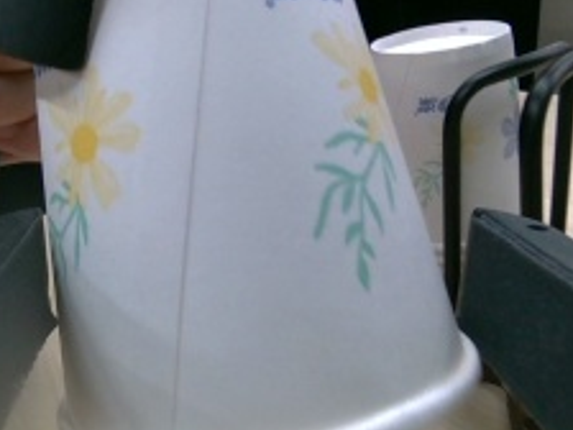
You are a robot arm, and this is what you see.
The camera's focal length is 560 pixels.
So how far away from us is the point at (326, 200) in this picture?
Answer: About 8 centimetres from the camera.
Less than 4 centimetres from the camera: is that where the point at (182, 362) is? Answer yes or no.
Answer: no
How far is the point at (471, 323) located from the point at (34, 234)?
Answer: roughly 7 centimetres
